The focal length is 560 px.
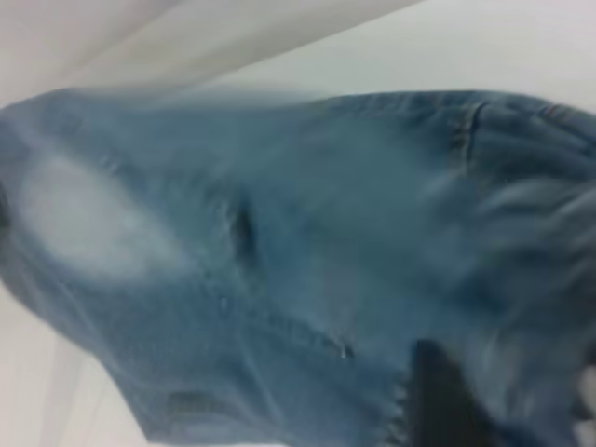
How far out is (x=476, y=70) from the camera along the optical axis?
32.8cm

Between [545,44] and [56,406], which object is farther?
[56,406]

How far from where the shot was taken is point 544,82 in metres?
0.297

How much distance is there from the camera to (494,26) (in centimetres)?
32.4

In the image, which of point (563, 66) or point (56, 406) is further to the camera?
point (56, 406)

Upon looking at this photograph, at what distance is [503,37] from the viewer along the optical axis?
319mm

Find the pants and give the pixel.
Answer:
(306, 233)

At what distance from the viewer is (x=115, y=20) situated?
536 millimetres

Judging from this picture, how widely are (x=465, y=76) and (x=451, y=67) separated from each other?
1.3cm

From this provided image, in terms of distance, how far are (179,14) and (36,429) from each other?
44.4cm

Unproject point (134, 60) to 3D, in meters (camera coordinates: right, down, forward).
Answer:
(-0.169, -0.178, 0.607)

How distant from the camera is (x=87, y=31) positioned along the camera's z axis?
56.1 centimetres

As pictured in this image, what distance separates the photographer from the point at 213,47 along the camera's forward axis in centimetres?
52.9

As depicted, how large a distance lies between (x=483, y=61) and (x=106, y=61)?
431 millimetres

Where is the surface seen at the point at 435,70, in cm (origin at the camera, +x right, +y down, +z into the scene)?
(8.7, -9.7, 34.8)

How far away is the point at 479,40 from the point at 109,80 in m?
0.445

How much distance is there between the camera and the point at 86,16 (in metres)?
0.536
